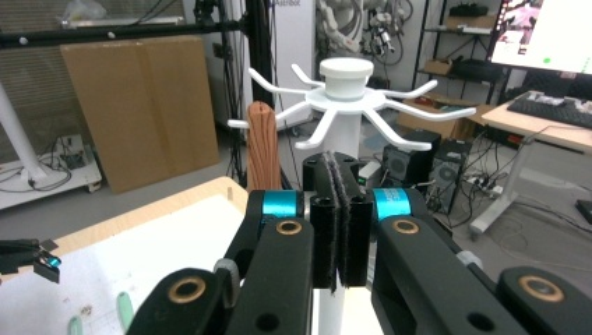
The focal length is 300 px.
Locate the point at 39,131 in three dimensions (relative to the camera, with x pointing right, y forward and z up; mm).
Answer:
(-1826, 2141, 248)

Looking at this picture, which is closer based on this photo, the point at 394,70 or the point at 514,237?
the point at 514,237

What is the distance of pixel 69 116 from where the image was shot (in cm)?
221.8

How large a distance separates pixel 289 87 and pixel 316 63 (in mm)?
720

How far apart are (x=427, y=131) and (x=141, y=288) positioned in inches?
68.65

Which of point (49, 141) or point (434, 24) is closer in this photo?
point (49, 141)

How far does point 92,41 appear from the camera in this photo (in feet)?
3.443

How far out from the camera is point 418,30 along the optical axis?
2.967m

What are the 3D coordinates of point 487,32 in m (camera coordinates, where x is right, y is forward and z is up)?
(1.540, 2.423, 1.079)

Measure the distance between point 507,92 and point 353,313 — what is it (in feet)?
9.407

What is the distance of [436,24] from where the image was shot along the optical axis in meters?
2.842

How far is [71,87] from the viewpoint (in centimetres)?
216.4

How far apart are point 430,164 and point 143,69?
5.724 ft

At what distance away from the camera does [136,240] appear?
2.155ft

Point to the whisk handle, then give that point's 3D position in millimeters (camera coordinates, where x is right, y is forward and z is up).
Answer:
[263,147], at (-15, 134, 9)

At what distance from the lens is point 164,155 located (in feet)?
6.594

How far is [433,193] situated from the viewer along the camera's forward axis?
170.2 centimetres

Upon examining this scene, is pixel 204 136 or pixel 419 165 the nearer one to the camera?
pixel 419 165
